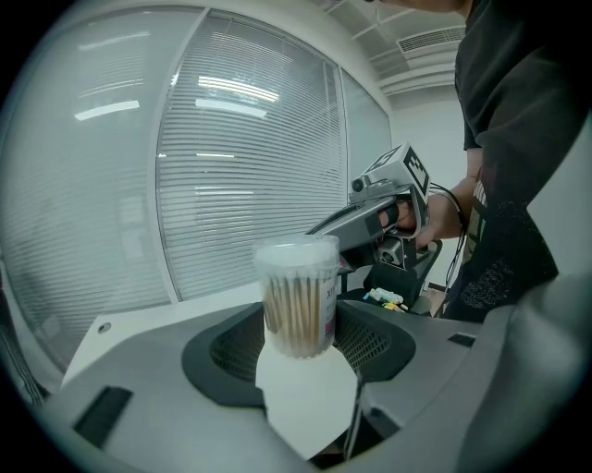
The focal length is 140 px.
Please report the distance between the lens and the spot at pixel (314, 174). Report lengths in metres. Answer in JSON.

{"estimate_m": 0.753}

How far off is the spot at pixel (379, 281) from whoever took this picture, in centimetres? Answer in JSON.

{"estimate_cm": 98.0}

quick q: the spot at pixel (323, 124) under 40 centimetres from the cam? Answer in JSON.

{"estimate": false}

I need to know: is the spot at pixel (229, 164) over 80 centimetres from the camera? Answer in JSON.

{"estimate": false}

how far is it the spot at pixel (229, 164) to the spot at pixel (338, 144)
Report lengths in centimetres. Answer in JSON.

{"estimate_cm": 72.5}

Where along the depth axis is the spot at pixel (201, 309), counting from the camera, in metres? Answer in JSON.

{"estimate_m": 0.408}

